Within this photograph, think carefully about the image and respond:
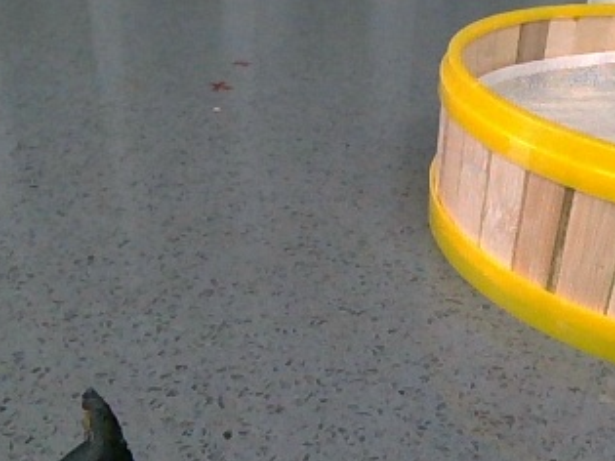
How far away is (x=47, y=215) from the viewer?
0.325 m

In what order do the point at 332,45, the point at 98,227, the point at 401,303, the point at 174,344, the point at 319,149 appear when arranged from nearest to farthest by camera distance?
the point at 174,344 → the point at 401,303 → the point at 98,227 → the point at 319,149 → the point at 332,45

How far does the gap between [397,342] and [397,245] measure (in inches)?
2.60

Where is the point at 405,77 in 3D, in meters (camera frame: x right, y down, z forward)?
(0.063, -0.097, 0.502)

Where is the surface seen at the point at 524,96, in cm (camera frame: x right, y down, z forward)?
(10.1, -6.2, 36.1)

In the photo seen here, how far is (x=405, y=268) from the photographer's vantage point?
0.936ft

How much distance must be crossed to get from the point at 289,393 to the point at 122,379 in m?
0.049

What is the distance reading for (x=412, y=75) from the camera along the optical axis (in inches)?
19.95

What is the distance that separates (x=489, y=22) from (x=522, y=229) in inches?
5.30

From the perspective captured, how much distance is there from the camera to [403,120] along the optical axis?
430mm

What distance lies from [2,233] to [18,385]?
0.100 m

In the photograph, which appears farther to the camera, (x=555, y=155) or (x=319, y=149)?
(x=319, y=149)

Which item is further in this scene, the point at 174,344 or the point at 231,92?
the point at 231,92

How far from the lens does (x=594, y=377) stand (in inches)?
8.96

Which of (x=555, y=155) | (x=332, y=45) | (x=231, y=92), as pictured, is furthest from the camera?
(x=332, y=45)

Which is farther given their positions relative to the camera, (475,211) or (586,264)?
(475,211)

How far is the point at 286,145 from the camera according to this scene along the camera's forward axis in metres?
0.396

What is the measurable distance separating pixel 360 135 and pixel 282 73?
11.9 cm

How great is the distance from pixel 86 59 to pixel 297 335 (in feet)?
1.130

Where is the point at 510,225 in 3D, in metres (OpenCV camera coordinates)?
(0.066, -0.002, 0.249)

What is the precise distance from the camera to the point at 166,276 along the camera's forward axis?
0.282 m

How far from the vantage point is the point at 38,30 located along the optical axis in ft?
1.955

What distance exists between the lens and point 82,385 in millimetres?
227
